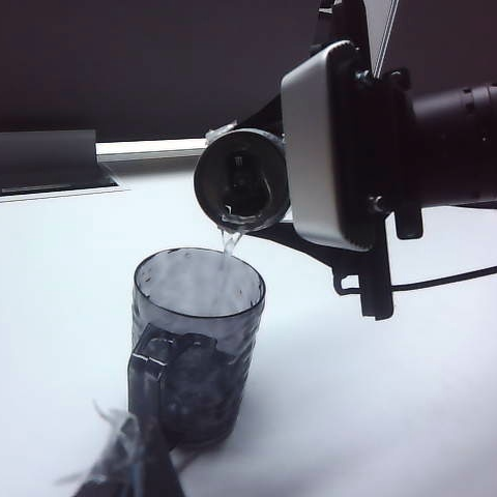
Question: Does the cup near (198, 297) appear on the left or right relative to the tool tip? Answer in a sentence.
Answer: To bring the tool in line with the cup, nudge it right.

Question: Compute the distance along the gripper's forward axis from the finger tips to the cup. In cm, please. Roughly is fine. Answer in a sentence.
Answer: The cup lies ahead of the gripper tips, along the gripper axis, by 20 cm.

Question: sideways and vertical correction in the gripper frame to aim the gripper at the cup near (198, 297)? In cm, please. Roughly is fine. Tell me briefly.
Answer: Go 2 cm to the right and 10 cm down.

